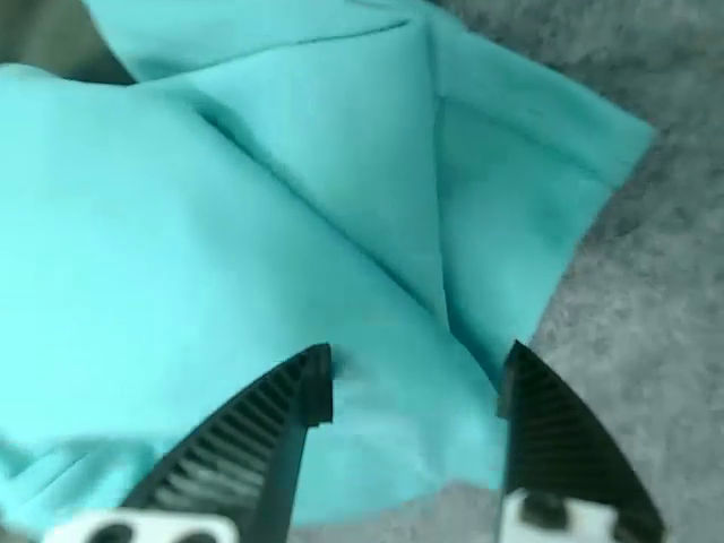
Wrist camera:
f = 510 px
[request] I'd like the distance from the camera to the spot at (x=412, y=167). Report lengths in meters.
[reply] Approximately 0.143 meters.
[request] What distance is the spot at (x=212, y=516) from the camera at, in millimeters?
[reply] Approximately 79 millimeters.
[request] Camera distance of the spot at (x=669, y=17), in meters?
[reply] Approximately 0.124 meters.
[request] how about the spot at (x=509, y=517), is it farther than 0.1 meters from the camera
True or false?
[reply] False.
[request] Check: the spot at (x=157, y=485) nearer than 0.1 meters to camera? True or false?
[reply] True.
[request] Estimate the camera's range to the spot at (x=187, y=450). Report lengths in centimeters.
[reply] Approximately 9.3 centimeters.
